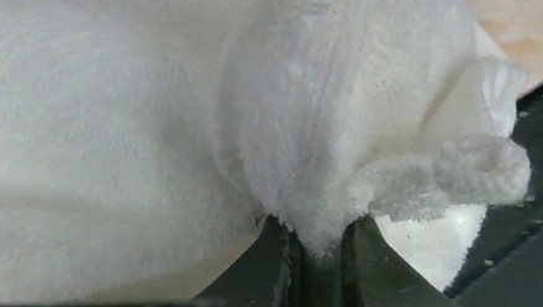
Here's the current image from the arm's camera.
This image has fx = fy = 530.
**need distance the surface at x=347, y=229 to the surface at x=491, y=33
Give it in inches.**
~8.6 in.

**Which would the camera see as farther away: the surface at x=491, y=33 or the surface at x=73, y=63?**
The surface at x=491, y=33.

**How far is the surface at x=173, y=173 to the surface at x=285, y=137? Give it in inches.**
~2.9 in.

**I'm wondering how far the surface at x=73, y=63 is from the surface at x=511, y=24. Give it in inches.**
~9.1 in.

**From where this photo was taken, how far away is the surface at x=173, y=173? Give it in inches.**
~7.0 in.

**What's the depth to the surface at x=285, y=137? Give it in inches.**
~4.5 in.

**Looking at this photo, is the surface at x=511, y=24 or the surface at x=347, y=229 farther from where the picture was taken?**
The surface at x=511, y=24.

